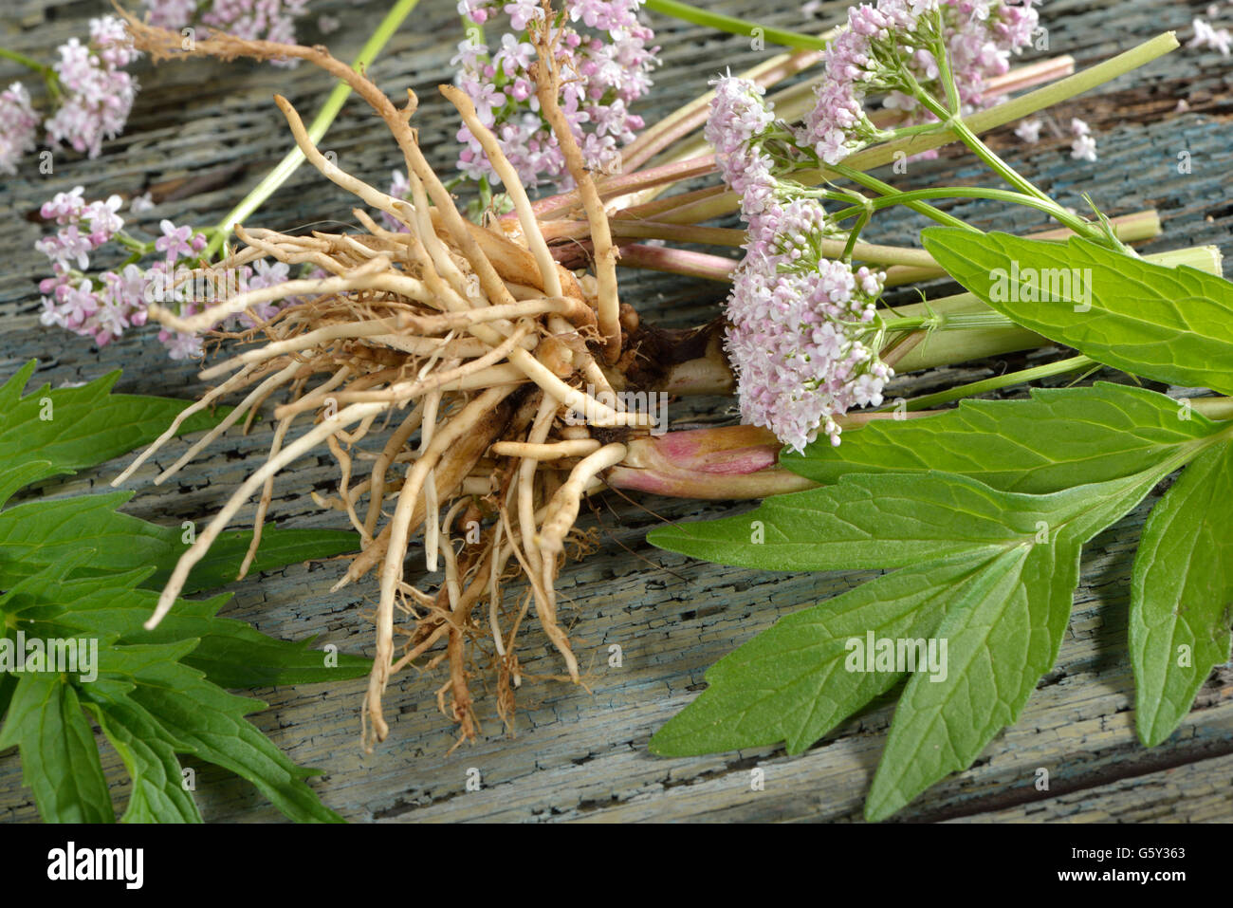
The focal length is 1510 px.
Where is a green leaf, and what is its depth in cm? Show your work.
Location: (937, 595)
Edges: (653, 739), (1170, 469)
Size in pixels = √((1170 - 653)² + (739 - 469)²) = 583 px
Physical size ≈ 9.2 cm
Depth = focal length · physical size / size in pixels = 1510 · 9.2 / 583 = 23.8 cm
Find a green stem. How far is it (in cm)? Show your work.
Location: (948, 136)
Edges: (664, 221), (1178, 44)
Size in pixels = √((1178 - 664)² + (221 - 44)²) = 544 px
Physical size ≈ 10.1 cm
Depth = focal length · physical size / size in pixels = 1510 · 10.1 / 544 = 28.0 cm
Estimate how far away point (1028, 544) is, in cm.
24.1
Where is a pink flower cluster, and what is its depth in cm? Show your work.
Location: (790, 290)
Edges: (735, 79), (831, 442)
Size in pixels = √((831 - 735)² + (442 - 79)²) = 375 px
Physical size ≈ 6.0 cm
Depth = focal length · physical size / size in pixels = 1510 · 6.0 / 375 = 24.2 cm
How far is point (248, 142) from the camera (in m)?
0.35
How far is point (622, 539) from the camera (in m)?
0.27
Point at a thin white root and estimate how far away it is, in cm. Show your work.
Location: (248, 492)
Edges: (144, 625), (383, 403)
Size in pixels = √((383 - 144)² + (625 - 403)²) = 326 px
Physical size ≈ 4.9 cm
Depth = focal length · physical size / size in pixels = 1510 · 4.9 / 326 = 22.7 cm
